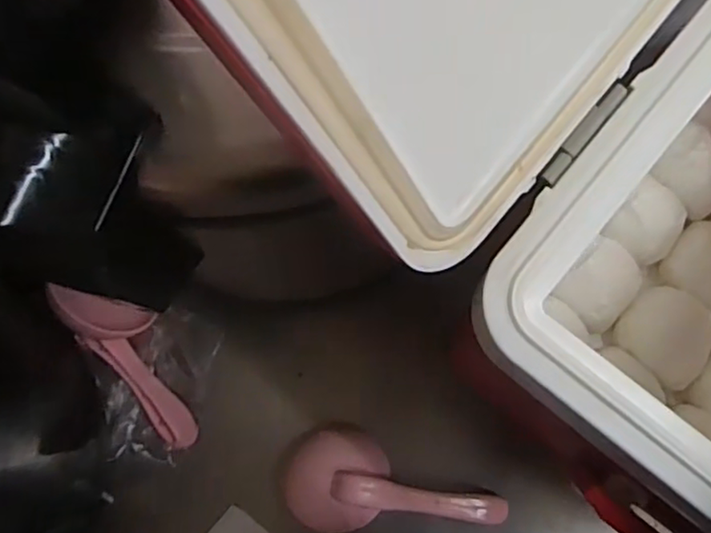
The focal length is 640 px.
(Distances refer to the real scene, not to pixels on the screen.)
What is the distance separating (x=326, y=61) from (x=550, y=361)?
0.15m

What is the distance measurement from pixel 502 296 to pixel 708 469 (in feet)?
0.37

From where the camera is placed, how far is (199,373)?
587 mm

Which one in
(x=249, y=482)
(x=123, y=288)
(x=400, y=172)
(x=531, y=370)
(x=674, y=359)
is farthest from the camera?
(x=249, y=482)

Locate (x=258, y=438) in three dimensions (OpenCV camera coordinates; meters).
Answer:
(-0.092, 0.163, 0.603)

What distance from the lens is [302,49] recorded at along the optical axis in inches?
7.24

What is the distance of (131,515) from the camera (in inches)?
24.71

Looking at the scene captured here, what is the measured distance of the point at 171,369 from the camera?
24.23 inches

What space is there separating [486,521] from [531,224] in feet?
1.31

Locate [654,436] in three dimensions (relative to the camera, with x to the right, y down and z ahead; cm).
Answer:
(12.7, 7.2, 25.7)

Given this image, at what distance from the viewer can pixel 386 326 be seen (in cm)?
64.4

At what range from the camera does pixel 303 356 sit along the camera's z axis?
0.63 m

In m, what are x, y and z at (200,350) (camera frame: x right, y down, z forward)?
(-0.139, 0.077, 0.586)

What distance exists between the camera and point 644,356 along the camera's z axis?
0.53 m

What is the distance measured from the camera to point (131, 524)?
0.63 m

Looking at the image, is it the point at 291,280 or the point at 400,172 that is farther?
the point at 291,280

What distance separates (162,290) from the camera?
357 mm

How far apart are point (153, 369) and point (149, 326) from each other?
41mm

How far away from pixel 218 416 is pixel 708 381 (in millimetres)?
439

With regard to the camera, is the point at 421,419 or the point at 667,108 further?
the point at 421,419

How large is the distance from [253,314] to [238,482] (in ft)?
0.52

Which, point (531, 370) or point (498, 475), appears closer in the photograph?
point (531, 370)

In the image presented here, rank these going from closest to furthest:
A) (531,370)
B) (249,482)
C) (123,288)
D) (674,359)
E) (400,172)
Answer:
(400,172) → (531,370) → (123,288) → (674,359) → (249,482)
